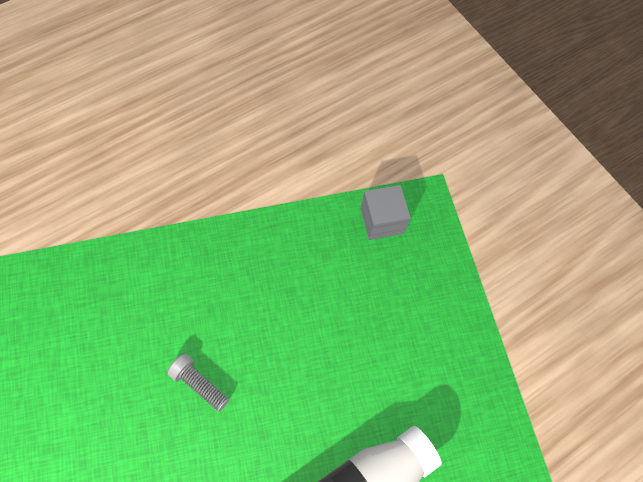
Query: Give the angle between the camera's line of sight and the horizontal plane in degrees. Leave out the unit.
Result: 66
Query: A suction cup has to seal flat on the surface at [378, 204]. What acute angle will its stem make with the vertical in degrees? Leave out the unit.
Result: 0
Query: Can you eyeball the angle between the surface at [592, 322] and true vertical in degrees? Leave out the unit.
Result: 90
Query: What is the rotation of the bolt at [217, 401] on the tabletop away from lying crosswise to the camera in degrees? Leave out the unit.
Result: 39
